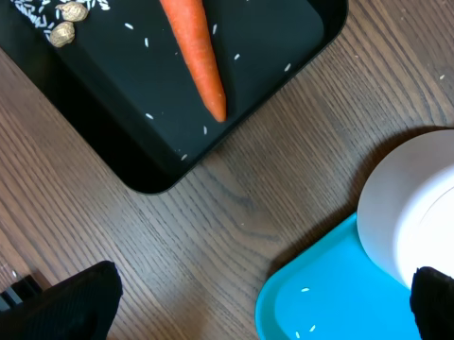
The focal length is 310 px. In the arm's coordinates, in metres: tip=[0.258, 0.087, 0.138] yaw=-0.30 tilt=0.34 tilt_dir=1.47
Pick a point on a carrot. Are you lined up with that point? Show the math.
Carrot: at (197, 58)
Where the gripper would land: (278, 191)
Offset right in the picture ≈ -0.056 m
Offset up in the picture ≈ 0.096 m
Picture right, in the arm's axes = (cos(yaw), sin(yaw)) = (cos(-0.30), sin(-0.30)) = (0.955, -0.296)
Picture up, in the arm's axes = (-sin(yaw), cos(yaw)) = (0.296, 0.955)
Move = offset right × picture right + offset up × picture up = -0.056 × (0.955, -0.296) + 0.096 × (0.296, 0.955) = (-0.025, 0.108) m
Goal = tip + move = (0.258, 0.087) + (-0.025, 0.108) = (0.233, 0.195) m
Distance to move = √((-0.025)² + 0.108²) = 0.111 m
Lined up (within 0.02 m)? 0.111 ≥ 0.02, so no
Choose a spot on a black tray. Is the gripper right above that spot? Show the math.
Black tray: at (109, 79)
Where the gripper would land: (278, 191)
Offset right in the picture ≈ -0.132 m
Offset up in the picture ≈ 0.085 m
Picture right, in the arm's axes = (cos(yaw), sin(yaw)) = (cos(-0.30), sin(-0.30)) = (0.955, -0.296)
Picture up, in the arm's axes = (-sin(yaw), cos(yaw)) = (0.296, 0.955)
Move = offset right × picture right + offset up × picture up = -0.132 × (0.955, -0.296) + 0.085 × (0.296, 0.955) = (-0.101, 0.120) m
Goal = tip + move = (0.258, 0.087) + (-0.101, 0.120) = (0.157, 0.207) m
Distance to move = √((-0.101)² + 0.120²) = 0.157 m
Lined up (within 0.02 m)? 0.157 ≥ 0.02, so no
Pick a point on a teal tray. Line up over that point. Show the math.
Teal tray: at (332, 297)
Where the gripper would land: (278, 191)
Offset right in the picture ≈ 0.045 m
Offset up in the picture ≈ -0.084 m
Picture right, in the arm's axes = (cos(yaw), sin(yaw)) = (cos(-0.30), sin(-0.30)) = (0.955, -0.296)
Picture up, in the arm's axes = (-sin(yaw), cos(yaw)) = (0.296, 0.955)
Move = offset right × picture right + offset up × picture up = 0.045 × (0.955, -0.296) + (-0.084) × (0.296, 0.955) = (0.018, -0.094) m
Goal = tip + move = (0.258, 0.087) + (0.018, -0.094) = (0.276, -0.007) m
Distance to move = √(0.018² + (-0.094)²) = 0.096 m
Lined up already (within 0.02 m)? 0.096 ≥ 0.02, so no
